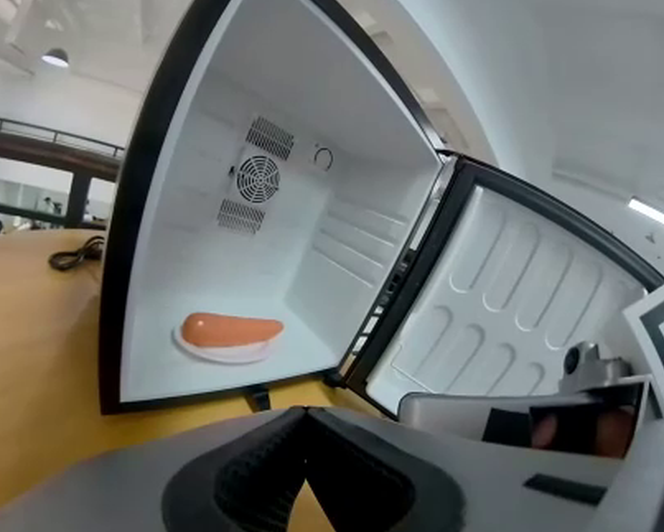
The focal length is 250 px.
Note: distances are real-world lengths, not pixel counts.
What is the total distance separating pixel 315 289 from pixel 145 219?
0.40 m

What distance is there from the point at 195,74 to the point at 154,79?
2.8cm

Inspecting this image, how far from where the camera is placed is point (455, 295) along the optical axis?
0.38m

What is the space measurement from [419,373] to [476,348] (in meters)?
0.10

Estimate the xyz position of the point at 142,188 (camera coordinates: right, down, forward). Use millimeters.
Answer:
(-130, -57, 141)

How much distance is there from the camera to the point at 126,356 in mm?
175

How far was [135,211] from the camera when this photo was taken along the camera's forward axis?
0.14 metres

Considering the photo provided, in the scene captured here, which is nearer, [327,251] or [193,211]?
[193,211]

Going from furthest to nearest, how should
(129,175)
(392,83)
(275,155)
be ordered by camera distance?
(275,155) → (392,83) → (129,175)

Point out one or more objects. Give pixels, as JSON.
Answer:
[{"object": "black cable", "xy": [73, 256]}]

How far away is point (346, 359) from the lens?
1.541ft

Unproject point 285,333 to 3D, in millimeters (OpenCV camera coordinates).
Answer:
(-89, 132, 464)

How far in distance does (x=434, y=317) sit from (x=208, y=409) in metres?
0.37

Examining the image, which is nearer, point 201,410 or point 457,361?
point 201,410

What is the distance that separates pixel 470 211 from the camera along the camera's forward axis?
36.6 cm

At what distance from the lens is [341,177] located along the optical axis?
1.706 ft

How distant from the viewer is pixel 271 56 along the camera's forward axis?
0.23 metres

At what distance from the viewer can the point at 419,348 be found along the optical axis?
40.1 centimetres
